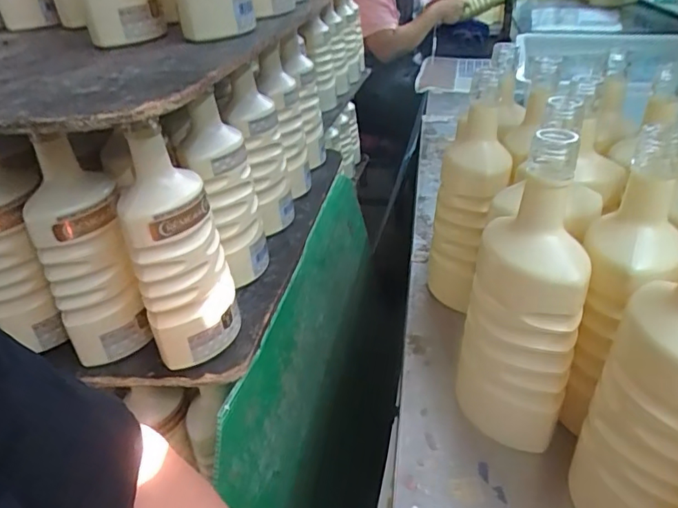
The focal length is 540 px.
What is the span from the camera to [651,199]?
0.38m

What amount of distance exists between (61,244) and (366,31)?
0.68 meters

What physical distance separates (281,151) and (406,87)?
0.47 meters

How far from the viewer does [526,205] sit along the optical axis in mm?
378

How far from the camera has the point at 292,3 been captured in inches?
24.10

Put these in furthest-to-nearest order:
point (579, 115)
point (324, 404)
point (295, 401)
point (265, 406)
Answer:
point (324, 404) > point (295, 401) > point (265, 406) > point (579, 115)

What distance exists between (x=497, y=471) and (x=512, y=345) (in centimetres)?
10.9

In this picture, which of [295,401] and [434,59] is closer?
[295,401]

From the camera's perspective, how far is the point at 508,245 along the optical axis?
0.40 metres

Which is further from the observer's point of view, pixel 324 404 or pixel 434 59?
pixel 434 59

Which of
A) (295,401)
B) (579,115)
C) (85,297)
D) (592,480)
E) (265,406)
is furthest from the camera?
(295,401)

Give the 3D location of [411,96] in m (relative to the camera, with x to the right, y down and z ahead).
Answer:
(0.141, -0.309, 1.051)

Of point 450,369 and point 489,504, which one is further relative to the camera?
point 450,369

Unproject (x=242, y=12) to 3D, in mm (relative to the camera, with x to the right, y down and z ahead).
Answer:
(-93, -234, 517)

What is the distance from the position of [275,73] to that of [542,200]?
426mm

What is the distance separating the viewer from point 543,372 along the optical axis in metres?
0.40

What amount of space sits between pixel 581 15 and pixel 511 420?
466mm

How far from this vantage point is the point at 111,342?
526 millimetres

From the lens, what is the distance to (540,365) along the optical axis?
15.65 inches

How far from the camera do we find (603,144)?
54.5 cm

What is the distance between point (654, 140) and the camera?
0.37 metres

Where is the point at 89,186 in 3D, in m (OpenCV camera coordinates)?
(-0.220, -0.059, 0.471)

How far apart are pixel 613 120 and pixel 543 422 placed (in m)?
0.31
